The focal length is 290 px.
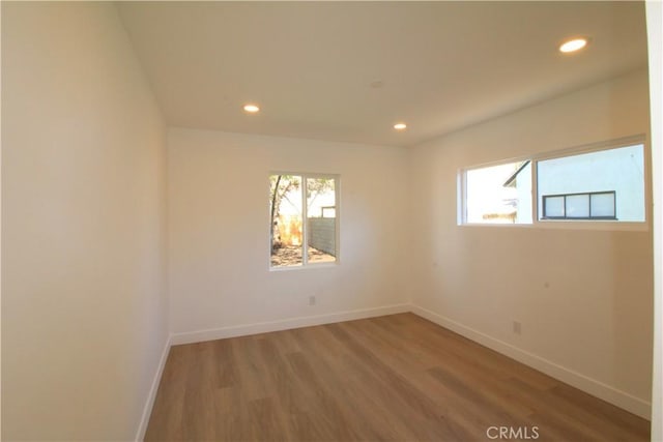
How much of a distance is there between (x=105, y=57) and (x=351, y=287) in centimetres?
361

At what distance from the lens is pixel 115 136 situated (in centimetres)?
148

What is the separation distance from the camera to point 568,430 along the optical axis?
6.57 ft

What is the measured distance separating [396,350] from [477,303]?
44.0 inches

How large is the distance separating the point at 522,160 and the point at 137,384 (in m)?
3.79

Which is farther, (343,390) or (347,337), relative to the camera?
(347,337)

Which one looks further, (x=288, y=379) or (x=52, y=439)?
(x=288, y=379)

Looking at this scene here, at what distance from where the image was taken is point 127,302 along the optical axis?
1.66 m

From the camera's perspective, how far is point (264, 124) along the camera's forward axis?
3.32 metres

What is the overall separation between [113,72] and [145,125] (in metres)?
0.80

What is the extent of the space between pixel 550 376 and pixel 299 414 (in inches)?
89.6

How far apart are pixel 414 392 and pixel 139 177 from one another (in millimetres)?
2667

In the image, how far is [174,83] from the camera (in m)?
2.28

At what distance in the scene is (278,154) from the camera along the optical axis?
3.82 meters

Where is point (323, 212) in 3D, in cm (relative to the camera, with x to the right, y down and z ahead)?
(-11, -12, 422)

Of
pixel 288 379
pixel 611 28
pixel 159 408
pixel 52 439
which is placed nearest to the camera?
pixel 52 439

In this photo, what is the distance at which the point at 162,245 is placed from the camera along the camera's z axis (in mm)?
2920

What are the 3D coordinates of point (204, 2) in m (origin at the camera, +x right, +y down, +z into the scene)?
(-0.62, -1.07, 1.43)

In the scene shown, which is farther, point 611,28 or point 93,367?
point 611,28

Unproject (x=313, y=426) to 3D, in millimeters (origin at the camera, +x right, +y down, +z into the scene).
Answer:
(-126, 1436, 2041)

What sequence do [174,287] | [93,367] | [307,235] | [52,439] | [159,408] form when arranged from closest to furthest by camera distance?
[52,439] → [93,367] → [159,408] → [174,287] → [307,235]

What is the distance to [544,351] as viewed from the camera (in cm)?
273

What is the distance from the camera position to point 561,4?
1.48 m
